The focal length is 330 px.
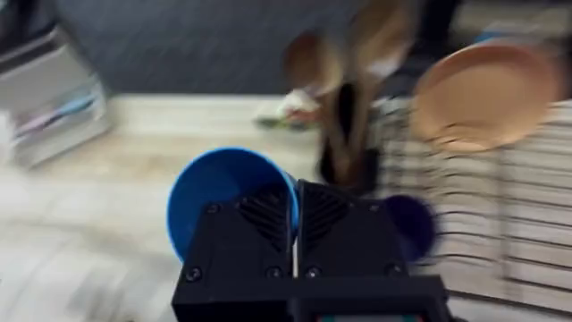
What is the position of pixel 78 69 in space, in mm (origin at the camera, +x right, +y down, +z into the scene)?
(-423, -174, 653)

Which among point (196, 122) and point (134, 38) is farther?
point (134, 38)

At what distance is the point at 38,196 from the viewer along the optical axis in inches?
23.96

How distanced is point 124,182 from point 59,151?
0.180m

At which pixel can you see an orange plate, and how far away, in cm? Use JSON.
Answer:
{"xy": [487, 94], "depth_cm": 46.1}

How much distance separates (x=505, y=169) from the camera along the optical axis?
49.2 centimetres

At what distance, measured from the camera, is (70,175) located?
62.3cm

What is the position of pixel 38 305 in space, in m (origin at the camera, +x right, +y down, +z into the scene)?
(-0.383, 0.228, 0.498)

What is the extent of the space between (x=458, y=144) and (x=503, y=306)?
0.755 ft

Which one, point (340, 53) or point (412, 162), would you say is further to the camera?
point (412, 162)

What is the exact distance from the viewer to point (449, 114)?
49.1cm

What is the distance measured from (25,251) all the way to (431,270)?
64.6 centimetres

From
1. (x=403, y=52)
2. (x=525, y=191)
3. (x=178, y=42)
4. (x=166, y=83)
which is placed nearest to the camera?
(x=403, y=52)

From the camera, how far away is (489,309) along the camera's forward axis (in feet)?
1.335

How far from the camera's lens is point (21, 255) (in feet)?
1.801

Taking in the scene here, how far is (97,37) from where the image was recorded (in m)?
2.240

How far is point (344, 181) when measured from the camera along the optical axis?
43.3cm

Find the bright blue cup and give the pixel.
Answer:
(222,173)

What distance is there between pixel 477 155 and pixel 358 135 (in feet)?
0.757
